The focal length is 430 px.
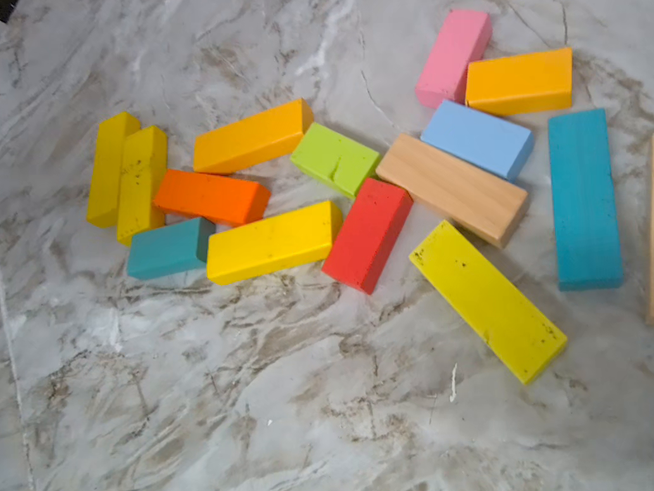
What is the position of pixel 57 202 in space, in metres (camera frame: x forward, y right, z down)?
(0.439, -0.224, -0.031)

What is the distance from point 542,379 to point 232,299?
201mm

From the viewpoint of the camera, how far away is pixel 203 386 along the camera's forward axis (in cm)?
28.5

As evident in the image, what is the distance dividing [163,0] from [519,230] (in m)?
0.423

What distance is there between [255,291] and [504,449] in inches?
7.08

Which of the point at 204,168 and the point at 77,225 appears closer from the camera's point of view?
the point at 204,168

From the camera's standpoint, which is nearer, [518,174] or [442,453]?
[442,453]

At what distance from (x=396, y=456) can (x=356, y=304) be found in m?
0.083

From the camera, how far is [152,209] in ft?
1.163

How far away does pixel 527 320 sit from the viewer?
0.610 feet

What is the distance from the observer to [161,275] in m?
0.338

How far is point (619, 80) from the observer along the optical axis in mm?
219

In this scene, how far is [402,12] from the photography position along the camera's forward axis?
0.322m

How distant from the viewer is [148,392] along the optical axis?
1.002 feet

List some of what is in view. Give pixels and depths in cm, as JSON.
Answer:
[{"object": "teal bar", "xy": [583, 197], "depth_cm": 19.2}]

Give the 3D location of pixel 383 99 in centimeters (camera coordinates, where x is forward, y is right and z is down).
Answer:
(30.0, 4.2, -9.2)

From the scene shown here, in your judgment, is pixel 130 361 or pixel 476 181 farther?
pixel 130 361

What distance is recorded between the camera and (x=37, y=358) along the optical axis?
0.373 meters
